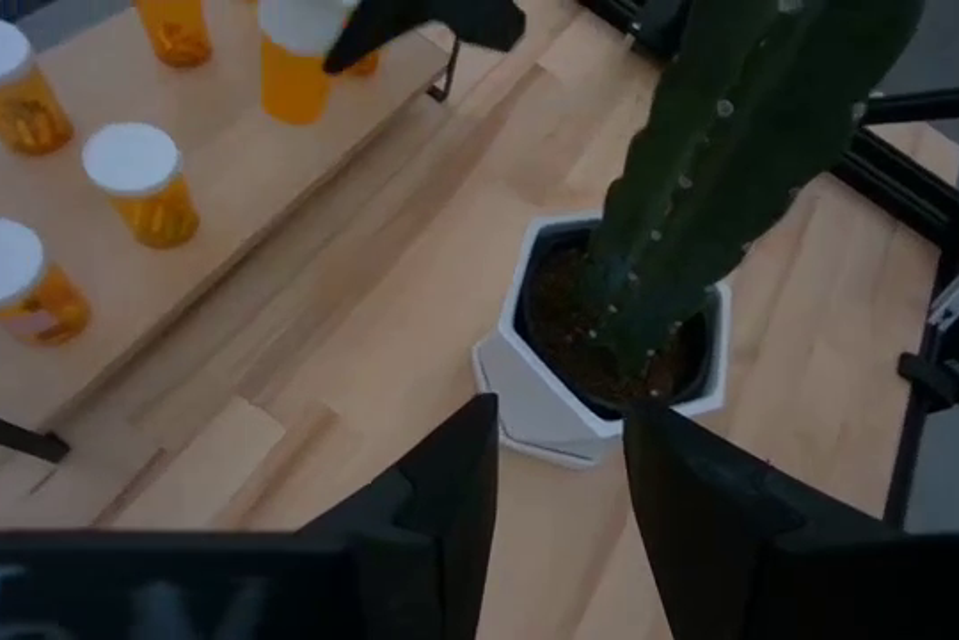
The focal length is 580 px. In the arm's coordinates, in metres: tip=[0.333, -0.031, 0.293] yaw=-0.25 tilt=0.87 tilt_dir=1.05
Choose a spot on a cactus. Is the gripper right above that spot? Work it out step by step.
Cactus: pixel (775, 72)
Going straight down, the gripper lands at: (394, 563)
Error right in the image ≈ 0.063 m
Error up in the image ≈ 0.106 m
Image right, in the arm's axes = (cos(yaw), sin(yaw)) = (cos(-0.25), sin(-0.25)) = (0.969, -0.247)
Image up, in the arm's axes = (-sin(yaw), cos(yaw)) = (0.247, 0.969)
Move = error right × image right + error up × image up = 0.063 × (0.969, -0.247) + 0.106 × (0.247, 0.969) = (0.087, 0.087) m
Goal = tip + move = (0.333, -0.031) + (0.087, 0.087) = (0.420, 0.056) m
Distance to move = √(0.087² + 0.087²) = 0.123 m
Lined up (within 0.02 m)? 0.123 ≥ 0.02, so no
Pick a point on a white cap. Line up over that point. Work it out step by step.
White cap: pixel (132, 157)
Going straight down, the gripper lands at: (394, 563)
Error right in the image ≈ -0.171 m
Error up in the image ≈ 0.189 m
Image right, in the arm's axes = (cos(yaw), sin(yaw)) = (cos(-0.25), sin(-0.25)) = (0.969, -0.247)
Image up, in the arm's axes = (-sin(yaw), cos(yaw)) = (0.247, 0.969)
Move = error right × image right + error up × image up = -0.171 × (0.969, -0.247) + 0.189 × (0.247, 0.969) = (-0.119, 0.225) m
Goal = tip + move = (0.333, -0.031) + (-0.119, 0.225) = (0.214, 0.194) m
Distance to move = √((-0.119)² + 0.225²) = 0.255 m
Lined up before moving (within 0.02 m)? 0.255 ≥ 0.02, so no
